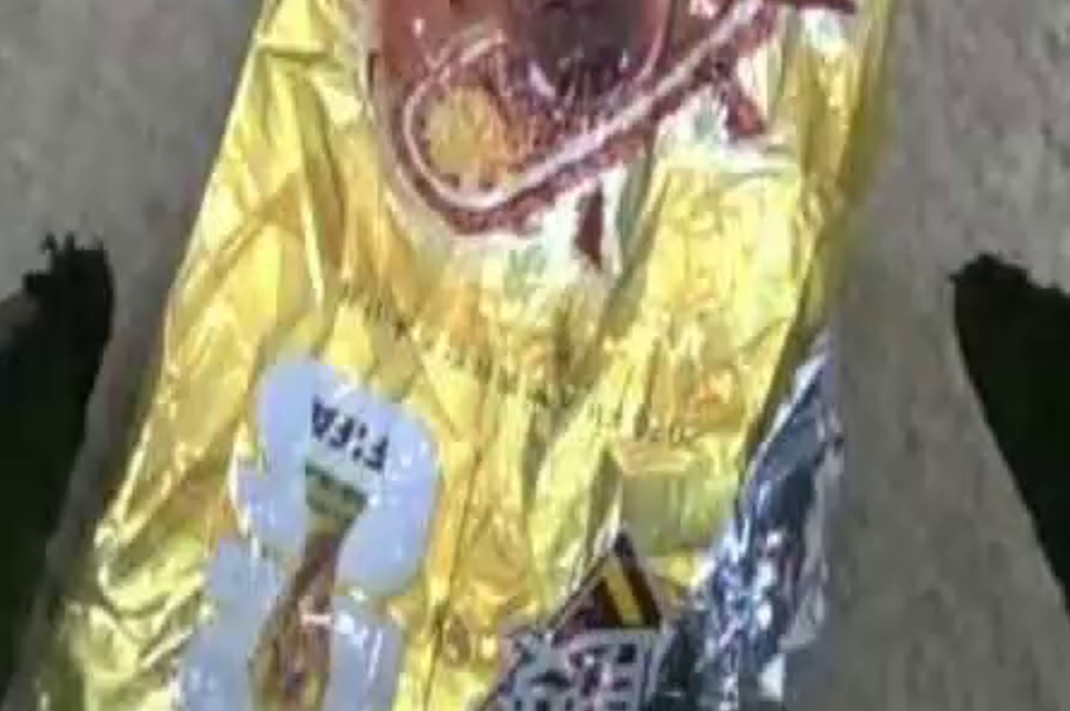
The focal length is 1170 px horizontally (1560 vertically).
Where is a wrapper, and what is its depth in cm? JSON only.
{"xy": [462, 520], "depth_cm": 11.3}
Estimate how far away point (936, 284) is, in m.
0.134
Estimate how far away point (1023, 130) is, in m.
0.139
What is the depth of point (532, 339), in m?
0.118
